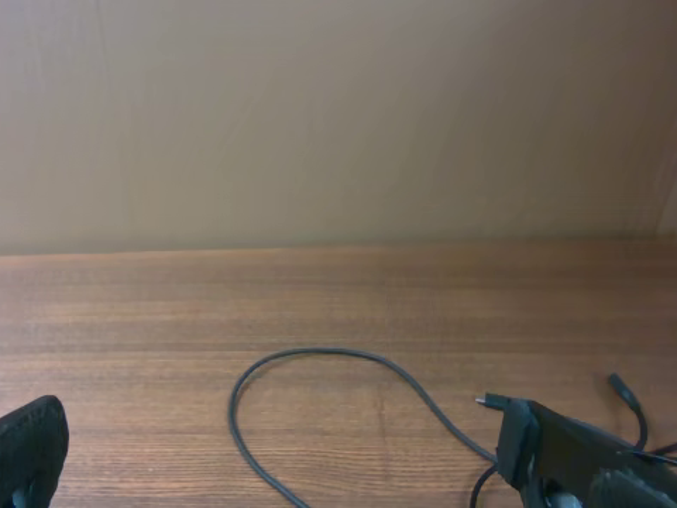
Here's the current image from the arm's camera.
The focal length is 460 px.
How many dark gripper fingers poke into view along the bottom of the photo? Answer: Two gripper fingers are visible.
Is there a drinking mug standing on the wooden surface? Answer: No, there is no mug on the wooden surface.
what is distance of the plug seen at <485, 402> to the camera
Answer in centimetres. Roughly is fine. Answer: 37 cm or so.
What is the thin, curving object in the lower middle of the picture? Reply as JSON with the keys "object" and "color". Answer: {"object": "cable", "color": "black"}
